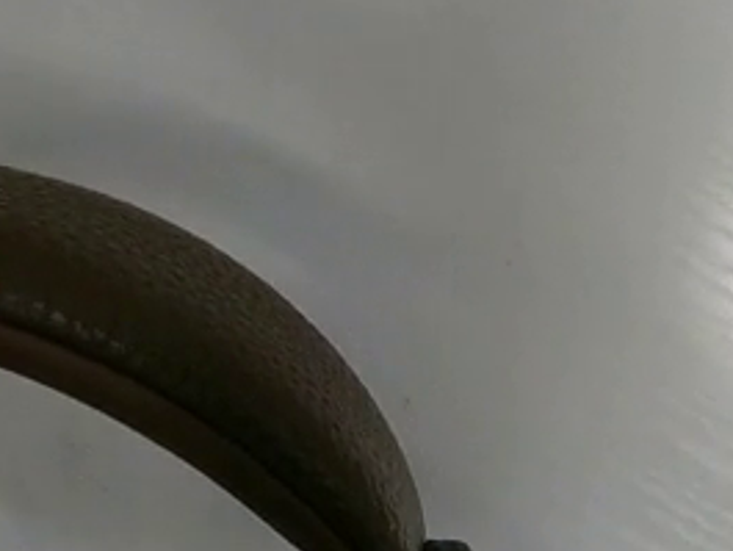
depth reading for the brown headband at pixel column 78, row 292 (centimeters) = 10.6
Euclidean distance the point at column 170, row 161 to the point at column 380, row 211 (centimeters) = 4.7
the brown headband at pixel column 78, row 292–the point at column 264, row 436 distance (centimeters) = 2.2
